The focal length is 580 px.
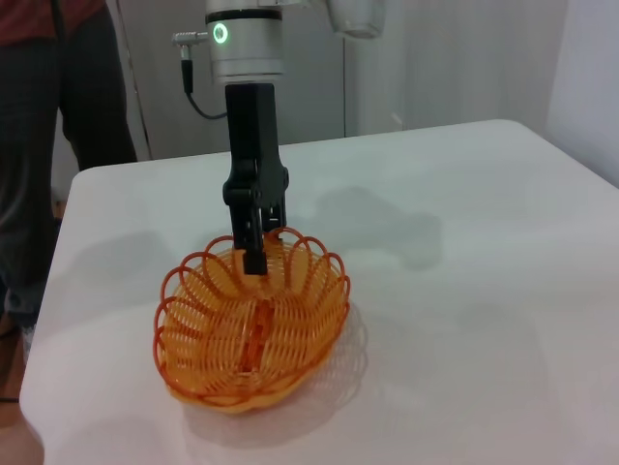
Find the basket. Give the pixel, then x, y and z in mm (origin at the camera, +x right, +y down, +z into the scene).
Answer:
(299, 320), at (-13, 65, 441)

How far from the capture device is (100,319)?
0.484m

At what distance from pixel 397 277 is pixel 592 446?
0.684ft

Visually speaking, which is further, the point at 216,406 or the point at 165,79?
the point at 165,79

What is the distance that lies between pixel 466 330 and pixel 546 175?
315mm

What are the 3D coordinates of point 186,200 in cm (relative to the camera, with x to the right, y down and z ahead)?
(-14.5, -3.8, 65.3)

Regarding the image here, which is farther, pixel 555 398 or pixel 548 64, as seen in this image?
pixel 548 64

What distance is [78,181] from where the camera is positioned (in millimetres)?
689

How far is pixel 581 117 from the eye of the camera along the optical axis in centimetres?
76.4

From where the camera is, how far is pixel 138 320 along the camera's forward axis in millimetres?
483

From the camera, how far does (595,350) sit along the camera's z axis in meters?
0.456

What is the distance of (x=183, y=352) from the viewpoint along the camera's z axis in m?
0.412

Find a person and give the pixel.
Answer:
(59, 98)

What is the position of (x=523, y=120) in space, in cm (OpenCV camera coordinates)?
(32.0, -17.5, 90.9)

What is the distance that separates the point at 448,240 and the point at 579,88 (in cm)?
33.3

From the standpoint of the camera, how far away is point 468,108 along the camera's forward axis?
3.595ft

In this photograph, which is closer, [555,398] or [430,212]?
[555,398]

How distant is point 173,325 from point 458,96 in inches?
33.89

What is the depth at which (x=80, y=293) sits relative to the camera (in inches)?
20.21
